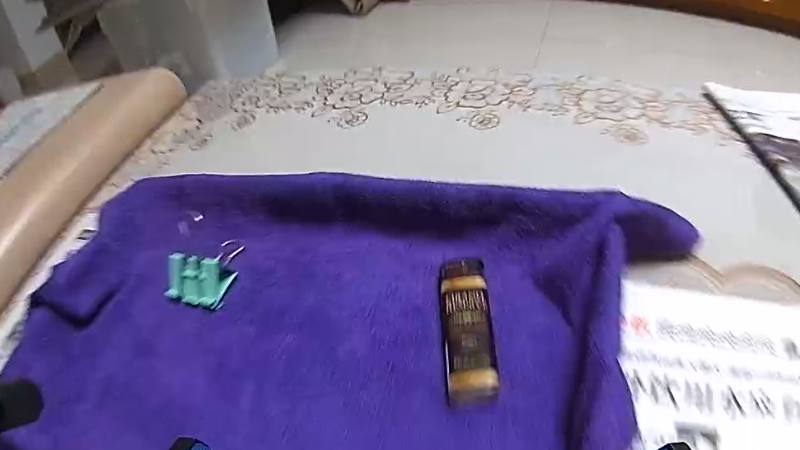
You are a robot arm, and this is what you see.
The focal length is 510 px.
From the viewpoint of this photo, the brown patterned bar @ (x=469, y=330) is 234 millimetres away.
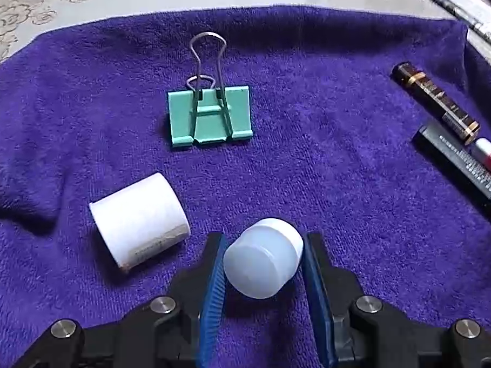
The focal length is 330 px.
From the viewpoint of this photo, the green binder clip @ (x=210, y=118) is 163 millimetres away.
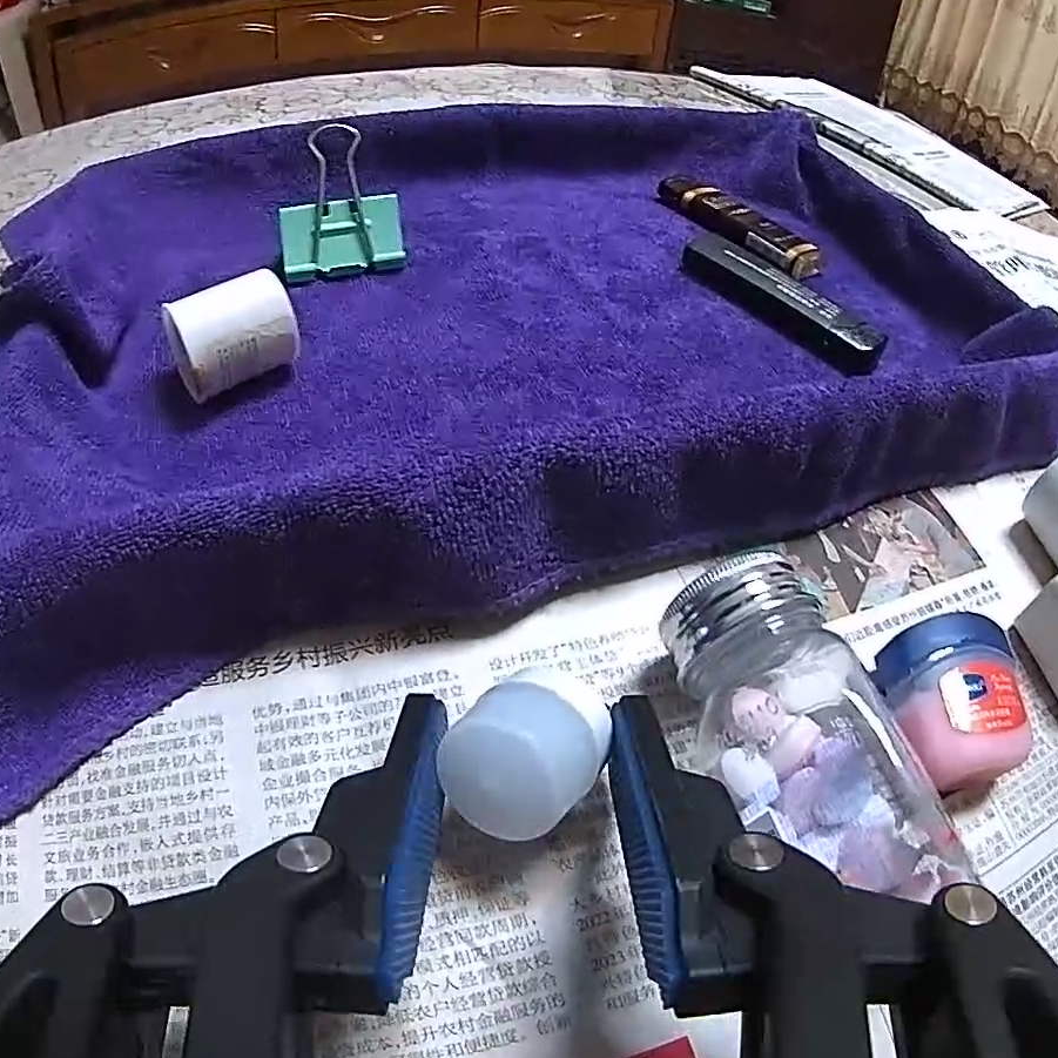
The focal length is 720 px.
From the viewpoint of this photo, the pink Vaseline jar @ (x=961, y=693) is 129 millimetres away.
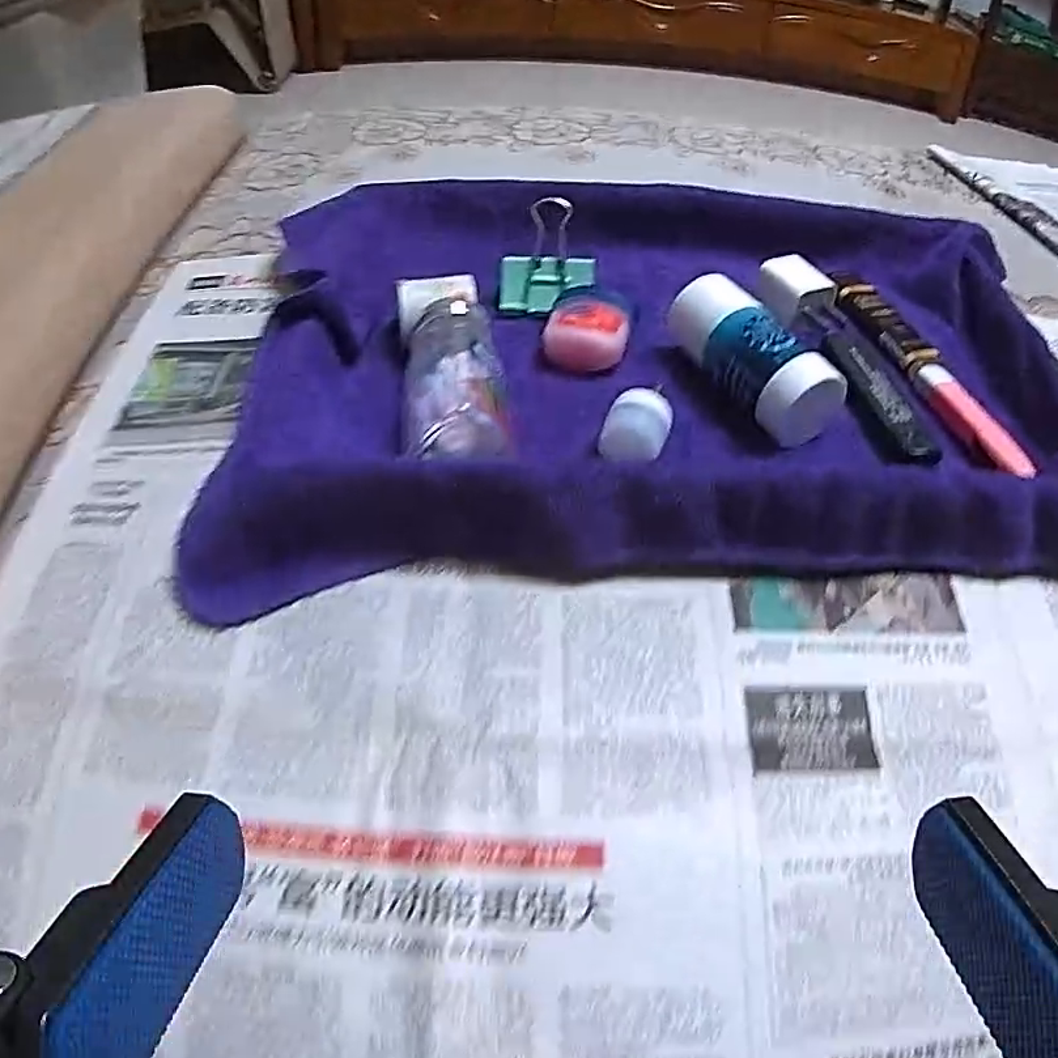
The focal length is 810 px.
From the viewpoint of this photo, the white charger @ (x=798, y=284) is 339 millimetres away.
